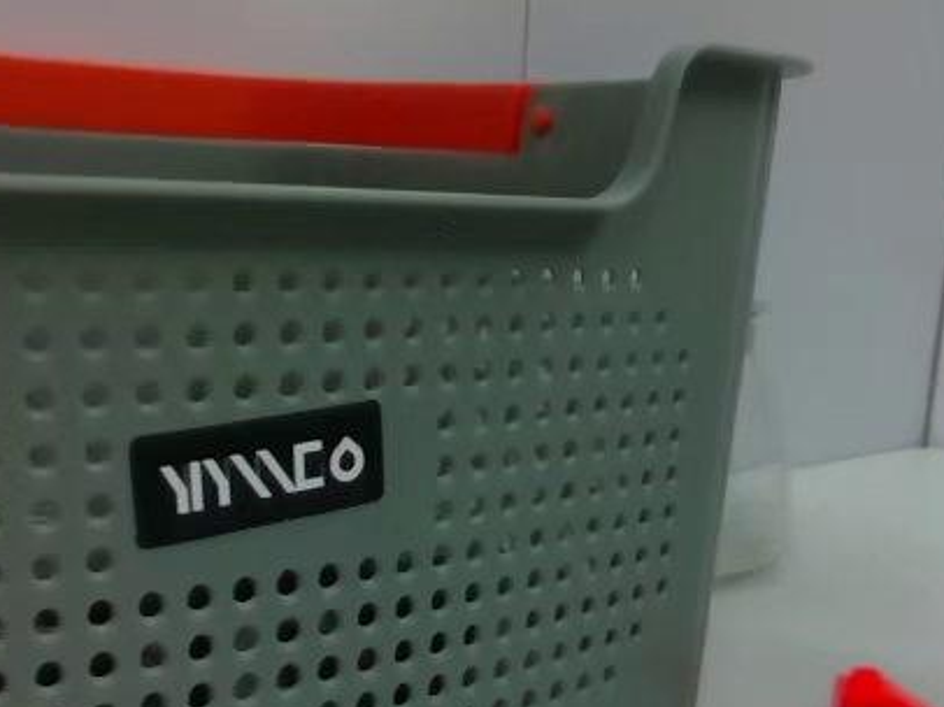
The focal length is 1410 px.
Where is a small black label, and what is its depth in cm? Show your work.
Pixel: (219, 480)
Edges: (250, 422), (266, 523)
Size in pixels = √((266 - 250)² + (523 - 422)²) = 102 px
True size ≈ 2.1 cm
Depth = focal length × true size / size in pixels = 1410 × 2.1 / 102 = 29.0 cm
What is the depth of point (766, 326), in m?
0.805
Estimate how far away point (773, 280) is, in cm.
79.9
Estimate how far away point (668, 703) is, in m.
0.391
